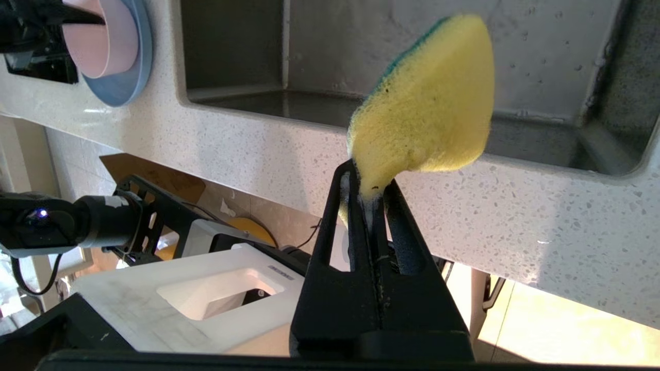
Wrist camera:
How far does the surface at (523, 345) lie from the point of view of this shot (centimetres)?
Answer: 109.3 centimetres
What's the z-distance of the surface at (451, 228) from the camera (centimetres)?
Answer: 29.9 centimetres
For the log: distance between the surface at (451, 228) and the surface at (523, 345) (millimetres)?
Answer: 1082 millimetres
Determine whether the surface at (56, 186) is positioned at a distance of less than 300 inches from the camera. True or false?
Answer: true
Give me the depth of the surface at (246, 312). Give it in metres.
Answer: 0.320 metres
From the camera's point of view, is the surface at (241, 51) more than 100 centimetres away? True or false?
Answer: false
